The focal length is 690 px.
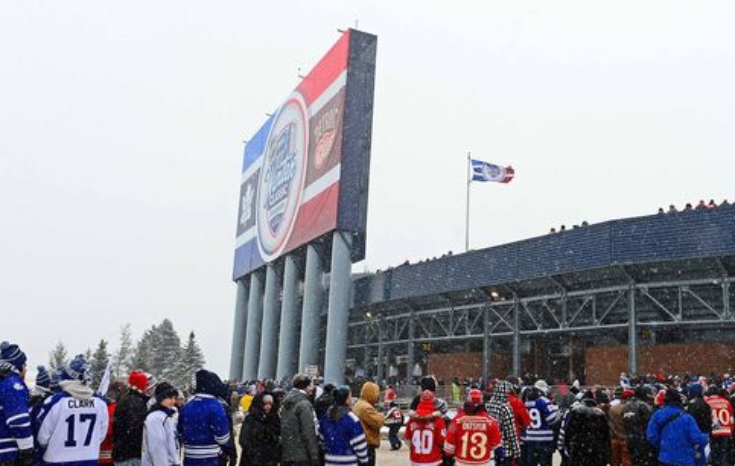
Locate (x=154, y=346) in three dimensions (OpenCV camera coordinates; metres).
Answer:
(-23.53, 12.61, 77.09)

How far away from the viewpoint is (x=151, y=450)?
702 centimetres

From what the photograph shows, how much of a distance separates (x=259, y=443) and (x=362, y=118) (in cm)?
2914

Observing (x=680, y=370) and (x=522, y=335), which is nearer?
(x=680, y=370)

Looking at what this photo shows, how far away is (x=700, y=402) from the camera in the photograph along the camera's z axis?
414 inches

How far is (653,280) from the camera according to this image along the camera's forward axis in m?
24.9

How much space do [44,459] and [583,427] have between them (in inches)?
291

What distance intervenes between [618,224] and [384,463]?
13.6m

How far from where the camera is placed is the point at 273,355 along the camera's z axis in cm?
4757

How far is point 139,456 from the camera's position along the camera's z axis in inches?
306

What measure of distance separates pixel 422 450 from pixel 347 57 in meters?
30.3

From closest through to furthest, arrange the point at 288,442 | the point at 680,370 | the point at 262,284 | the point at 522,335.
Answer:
the point at 288,442
the point at 680,370
the point at 522,335
the point at 262,284

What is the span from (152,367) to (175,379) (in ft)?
13.8

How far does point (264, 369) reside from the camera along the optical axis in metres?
46.2

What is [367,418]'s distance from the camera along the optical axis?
9.27 m

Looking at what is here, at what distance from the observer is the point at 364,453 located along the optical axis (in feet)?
28.9

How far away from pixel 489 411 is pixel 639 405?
93.3 inches

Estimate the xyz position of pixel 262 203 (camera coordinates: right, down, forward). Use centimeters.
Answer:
(-751, -210, 5010)

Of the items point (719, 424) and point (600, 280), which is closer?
point (719, 424)

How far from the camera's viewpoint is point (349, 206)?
35.5m

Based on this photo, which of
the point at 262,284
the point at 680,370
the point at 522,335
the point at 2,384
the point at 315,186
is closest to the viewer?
the point at 2,384

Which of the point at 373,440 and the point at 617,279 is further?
the point at 617,279

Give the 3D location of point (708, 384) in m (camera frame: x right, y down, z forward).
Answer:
(7.48, 3.32, 14.54)
